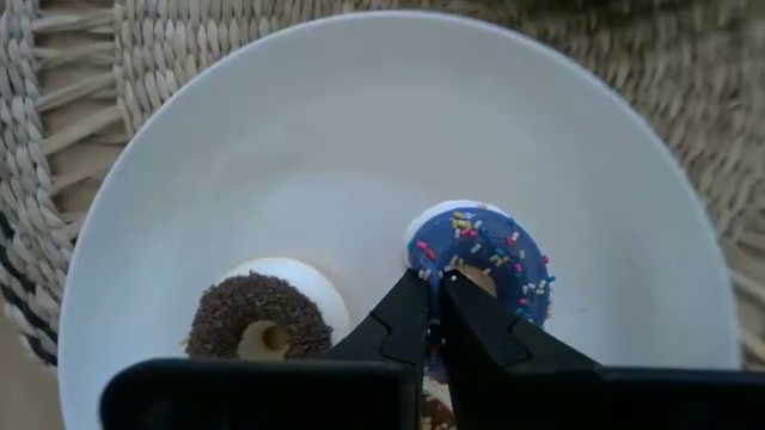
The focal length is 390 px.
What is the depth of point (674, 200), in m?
0.113
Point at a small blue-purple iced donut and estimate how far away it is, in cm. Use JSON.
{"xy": [463, 234], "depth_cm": 10.5}
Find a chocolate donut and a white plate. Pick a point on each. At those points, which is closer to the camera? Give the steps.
Chocolate donut: at (254, 298), depth: about 11.4 cm
White plate: at (378, 114), depth: about 13.7 cm
Depths: 11.4 < 13.7
Closer: chocolate donut
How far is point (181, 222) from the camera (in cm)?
13.2
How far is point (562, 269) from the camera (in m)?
0.132
